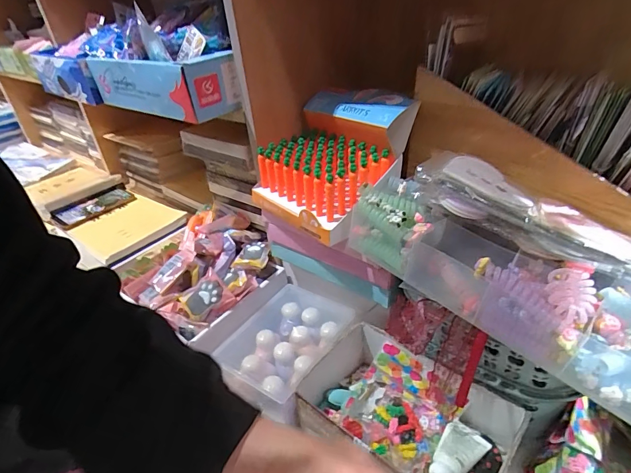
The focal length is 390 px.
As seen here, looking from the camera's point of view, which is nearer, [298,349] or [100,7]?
[298,349]

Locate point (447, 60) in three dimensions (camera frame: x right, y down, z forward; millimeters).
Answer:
(157, -209, 466)

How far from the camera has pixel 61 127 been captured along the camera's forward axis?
1.22m

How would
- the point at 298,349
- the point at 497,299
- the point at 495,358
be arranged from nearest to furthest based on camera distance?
the point at 497,299 → the point at 495,358 → the point at 298,349

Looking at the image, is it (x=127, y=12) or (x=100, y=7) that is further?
(x=100, y=7)

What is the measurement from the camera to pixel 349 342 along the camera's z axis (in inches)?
21.85

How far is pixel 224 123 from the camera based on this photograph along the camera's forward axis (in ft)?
1.92

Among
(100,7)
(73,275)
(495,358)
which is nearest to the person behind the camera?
(73,275)

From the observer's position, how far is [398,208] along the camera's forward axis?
1.473 ft

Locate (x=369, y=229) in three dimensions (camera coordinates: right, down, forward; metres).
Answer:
(0.063, -0.008, 0.457)

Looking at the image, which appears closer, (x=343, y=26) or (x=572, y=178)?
(x=572, y=178)

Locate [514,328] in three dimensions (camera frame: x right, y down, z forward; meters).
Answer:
(0.182, 0.084, 0.358)

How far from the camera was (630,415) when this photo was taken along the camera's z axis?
1.031 feet

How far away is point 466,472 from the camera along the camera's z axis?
440 mm

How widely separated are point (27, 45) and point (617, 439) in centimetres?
146.0

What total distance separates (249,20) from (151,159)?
0.48m

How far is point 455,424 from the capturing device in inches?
19.36

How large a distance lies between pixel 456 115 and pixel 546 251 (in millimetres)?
203

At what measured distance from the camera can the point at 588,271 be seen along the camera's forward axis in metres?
0.35

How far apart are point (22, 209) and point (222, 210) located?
0.48 m

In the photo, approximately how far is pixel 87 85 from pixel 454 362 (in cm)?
72.3

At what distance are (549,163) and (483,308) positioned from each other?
194 millimetres

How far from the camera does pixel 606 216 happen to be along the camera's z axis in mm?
424
